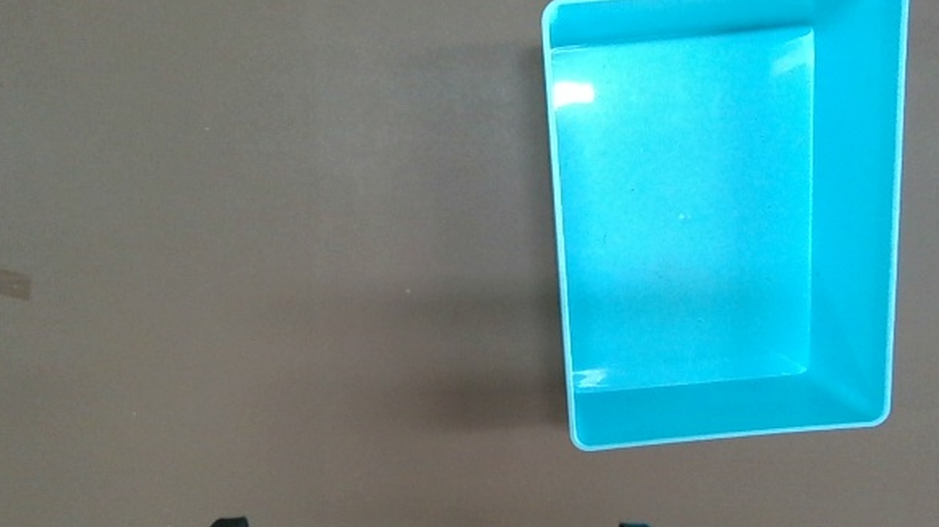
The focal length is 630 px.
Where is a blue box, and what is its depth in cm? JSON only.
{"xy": [726, 118], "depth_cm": 51.6}
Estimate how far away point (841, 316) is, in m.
0.501
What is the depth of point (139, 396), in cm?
56.8
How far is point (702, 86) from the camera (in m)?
0.511
